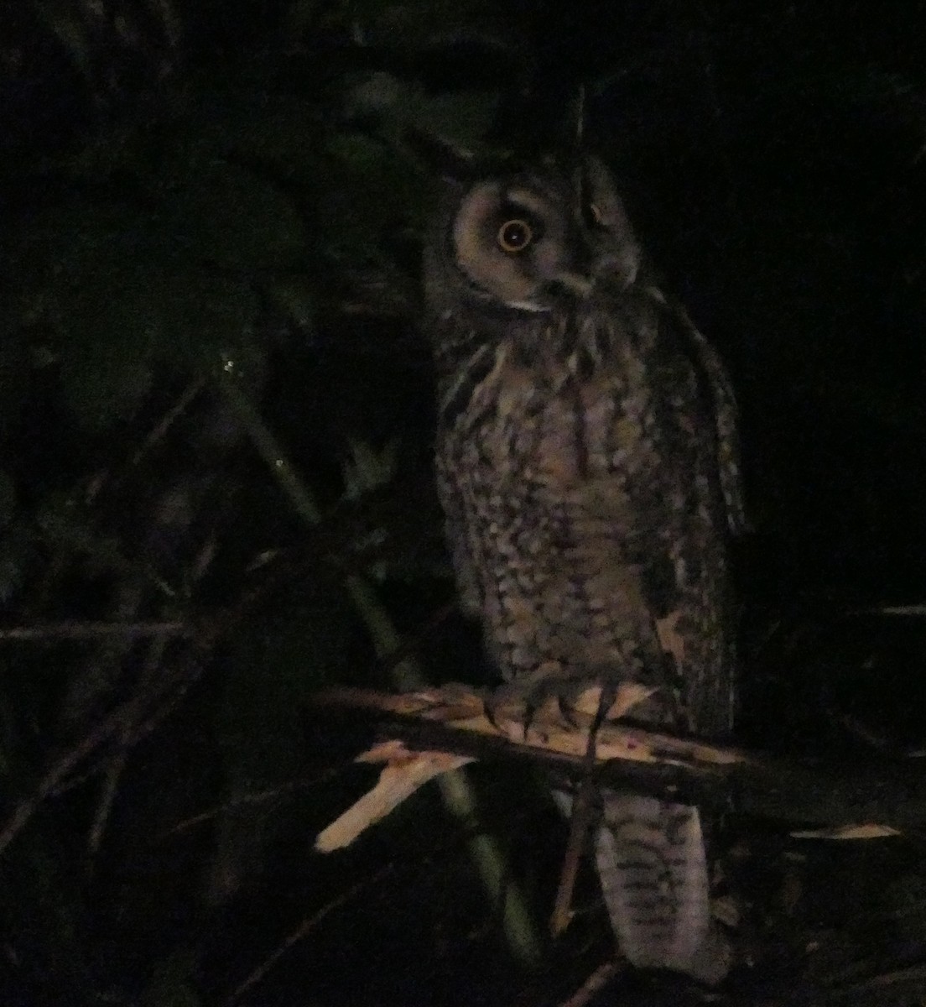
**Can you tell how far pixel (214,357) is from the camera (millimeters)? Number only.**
551

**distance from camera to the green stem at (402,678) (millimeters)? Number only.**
788

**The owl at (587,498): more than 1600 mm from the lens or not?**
Nope

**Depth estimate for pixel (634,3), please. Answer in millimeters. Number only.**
757

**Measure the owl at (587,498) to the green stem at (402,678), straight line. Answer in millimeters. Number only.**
117

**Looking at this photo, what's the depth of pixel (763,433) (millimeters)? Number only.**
807

